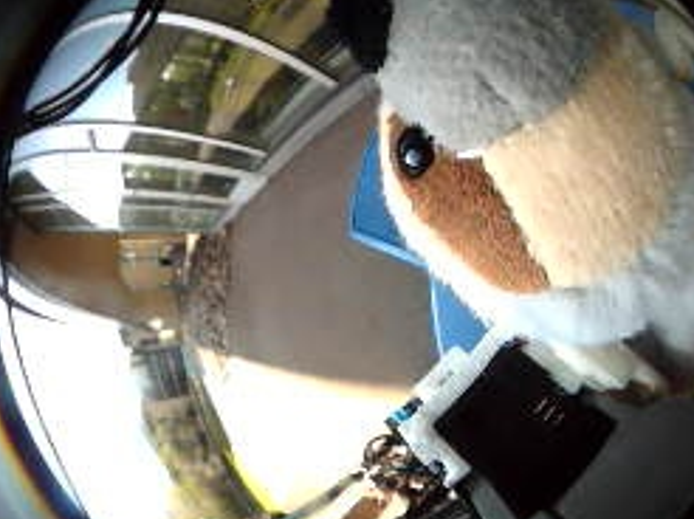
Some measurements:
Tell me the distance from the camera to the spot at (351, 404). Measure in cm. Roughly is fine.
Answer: 154
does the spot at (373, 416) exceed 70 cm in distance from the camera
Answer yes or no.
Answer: Yes.
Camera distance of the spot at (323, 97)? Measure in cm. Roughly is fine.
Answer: 141
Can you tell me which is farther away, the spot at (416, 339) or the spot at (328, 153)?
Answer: spot at (328, 153)
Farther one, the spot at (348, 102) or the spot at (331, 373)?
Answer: spot at (331, 373)
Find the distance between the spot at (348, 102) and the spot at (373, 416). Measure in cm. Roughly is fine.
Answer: 240
